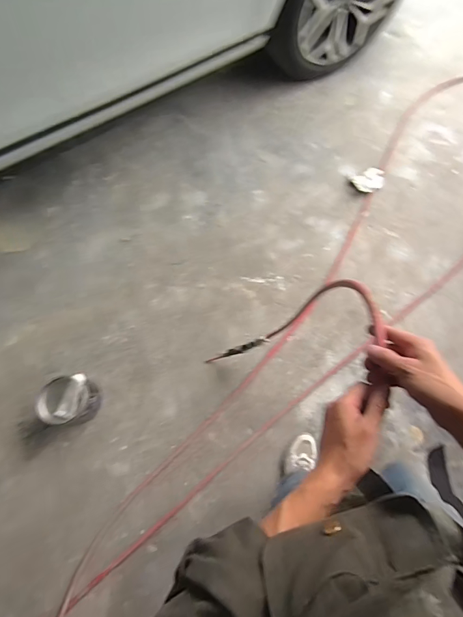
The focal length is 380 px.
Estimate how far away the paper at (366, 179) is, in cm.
164.6
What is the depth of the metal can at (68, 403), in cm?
129.5
